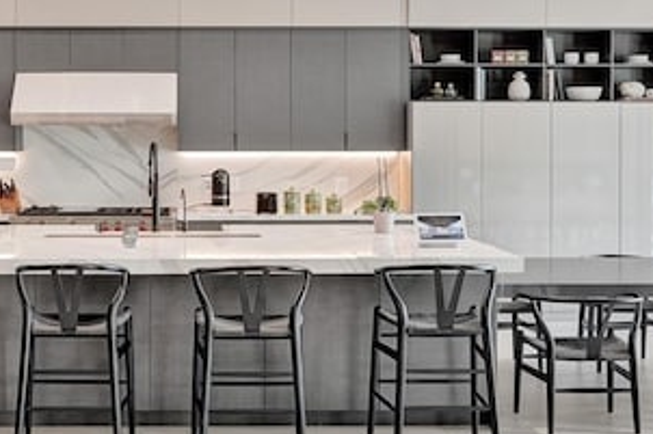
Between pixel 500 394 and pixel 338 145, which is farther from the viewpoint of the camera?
pixel 338 145

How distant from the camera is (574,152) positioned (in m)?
8.57

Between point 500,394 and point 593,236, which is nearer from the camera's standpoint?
point 500,394

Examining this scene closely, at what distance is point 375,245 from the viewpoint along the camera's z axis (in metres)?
5.36

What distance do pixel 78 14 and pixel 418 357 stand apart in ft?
13.8

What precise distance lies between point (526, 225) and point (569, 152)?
0.66 metres

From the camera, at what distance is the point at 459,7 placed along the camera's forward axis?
27.6 ft

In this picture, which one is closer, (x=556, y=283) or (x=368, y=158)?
(x=556, y=283)

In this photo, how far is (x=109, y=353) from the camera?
4.64 meters

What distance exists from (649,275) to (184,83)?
13.1ft

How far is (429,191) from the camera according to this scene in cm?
840

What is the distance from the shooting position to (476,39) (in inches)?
337

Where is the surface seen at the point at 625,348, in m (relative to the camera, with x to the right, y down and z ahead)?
(1.41, 0.62, 5.40)

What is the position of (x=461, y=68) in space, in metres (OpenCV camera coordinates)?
(1.07, -1.20, 8.80)

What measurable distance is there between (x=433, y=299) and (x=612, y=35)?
4.32 m

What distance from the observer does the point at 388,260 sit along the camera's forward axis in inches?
193

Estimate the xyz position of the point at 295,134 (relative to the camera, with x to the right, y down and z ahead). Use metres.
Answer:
(-0.25, -0.64, 8.42)

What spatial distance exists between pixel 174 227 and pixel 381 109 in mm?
1954

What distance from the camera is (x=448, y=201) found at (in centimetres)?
845

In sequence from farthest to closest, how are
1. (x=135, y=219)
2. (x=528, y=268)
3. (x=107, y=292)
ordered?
(x=135, y=219) > (x=528, y=268) > (x=107, y=292)

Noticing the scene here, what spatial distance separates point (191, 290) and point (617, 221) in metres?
4.48

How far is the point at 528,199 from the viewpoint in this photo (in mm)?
8544

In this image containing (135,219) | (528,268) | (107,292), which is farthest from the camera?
(135,219)
